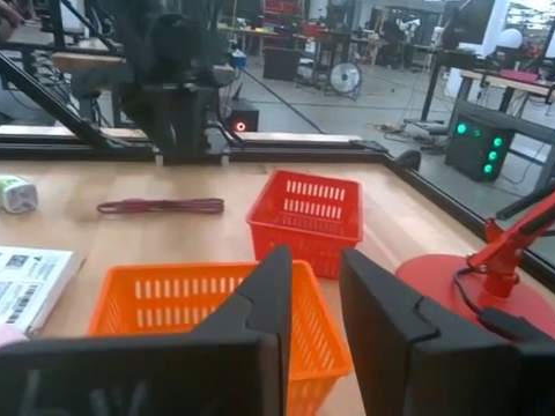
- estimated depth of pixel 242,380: 37 mm
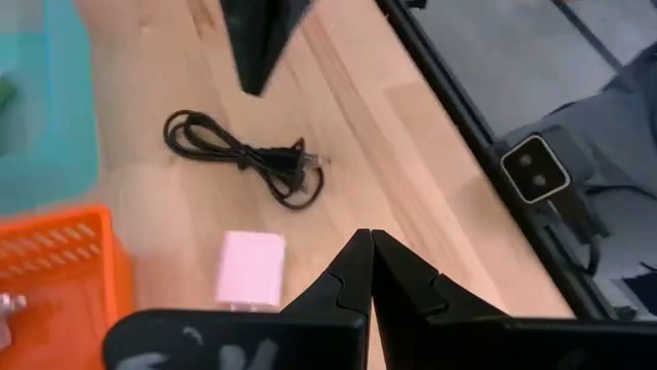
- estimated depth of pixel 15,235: 169 mm
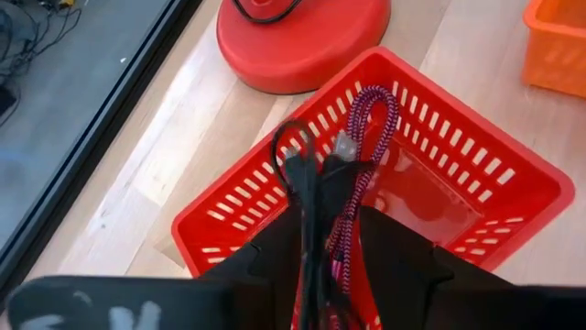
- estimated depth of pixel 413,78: 147 mm
